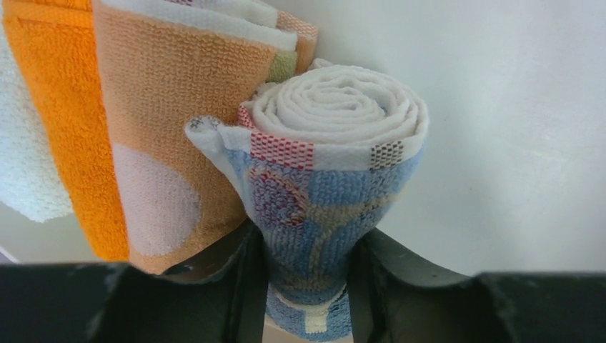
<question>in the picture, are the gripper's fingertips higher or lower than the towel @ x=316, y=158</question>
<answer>lower</answer>
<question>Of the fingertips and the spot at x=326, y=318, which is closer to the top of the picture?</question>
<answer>the fingertips</answer>
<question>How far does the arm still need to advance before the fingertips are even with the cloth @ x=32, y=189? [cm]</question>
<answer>1.6</answer>
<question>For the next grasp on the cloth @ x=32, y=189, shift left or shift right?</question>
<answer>left</answer>
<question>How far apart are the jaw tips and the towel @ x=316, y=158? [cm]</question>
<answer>7.5</answer>
